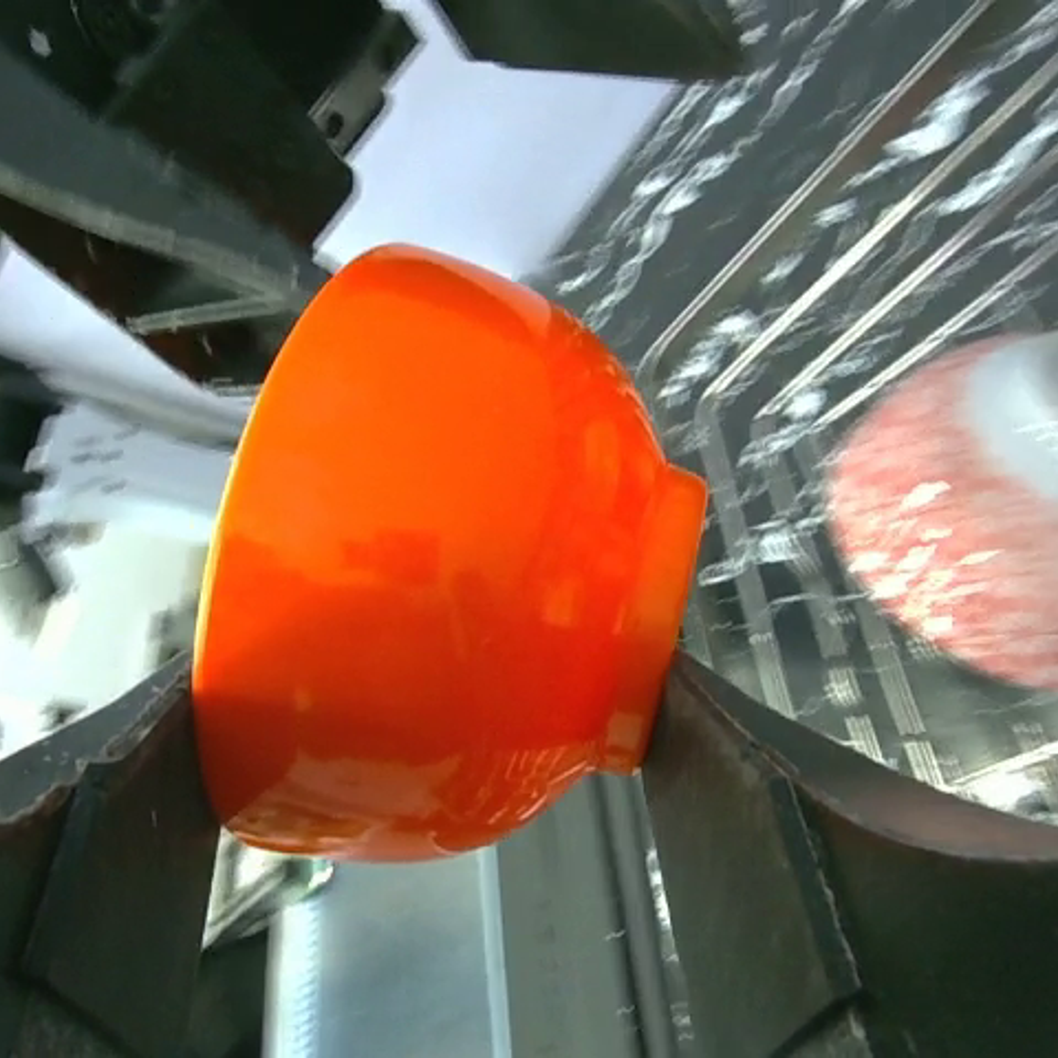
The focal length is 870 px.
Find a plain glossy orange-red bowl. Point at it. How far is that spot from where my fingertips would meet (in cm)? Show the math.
Where the fingertips would meet: at (439, 651), depth ≈ 14.9 cm
Plain glossy orange-red bowl: at (457, 530), depth ≈ 11.0 cm
Ahead = object depth - fingertip depth = 11.0 - 14.9 = -3.9 cm
Right of the fingertips ≈ 0.3 cm
Down from the fingertips ≈ -2.0 cm
Distance = √(ahead² + right² + down²) = √((-3.9)² + 0.3² + (-2.0)²) = 4.4 cm
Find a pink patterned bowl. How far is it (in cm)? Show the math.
Pixel: (986, 494)
Edges: (987, 340), (987, 673)
Span in the image = 673 - 340 = 333 px
True span ≈ 9.2 cm
Distance from the camera = focal length × true span / span in the image = 870 × 9.2 / 333 = 24.0 cm
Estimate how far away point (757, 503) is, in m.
0.458
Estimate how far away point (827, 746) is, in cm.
9.3
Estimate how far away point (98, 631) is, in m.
2.251
